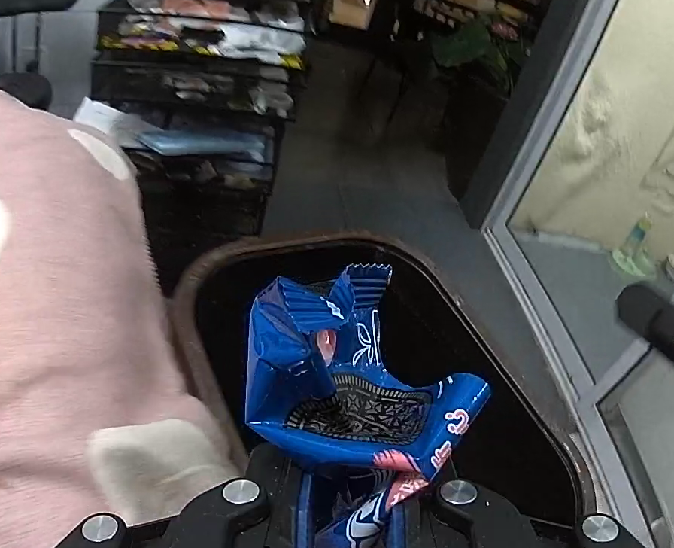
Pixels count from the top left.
what is distance of pixel (295, 5) to the camera
Options: 27.6 in | 13.2 in
-> 27.6 in
What's the camera's distance to pixel (447, 54)?
Options: 43.4 in | 26.0 in | 15.6 in | 72.5 in
-> 72.5 in
What depth would a depth sensor at the camera report for pixel (657, 58)?
Options: 8.9 in | 48.6 in | 27.6 in | 15.6 in
-> 48.6 in
i need the depth for pixel (125, 476)
Options: 10.4 in | 41.2 in | 20.7 in | 5.2 in
-> 5.2 in
is the camera less than 8 in away from pixel (338, 238)
Options: Yes | No
-> No
Estimate the distance between the camera and pixel (416, 451).
Options: 1.8 in | 3.1 in
-> 3.1 in
Range to pixel (169, 18)?
Options: 23.3 in | 46.9 in
-> 23.3 in
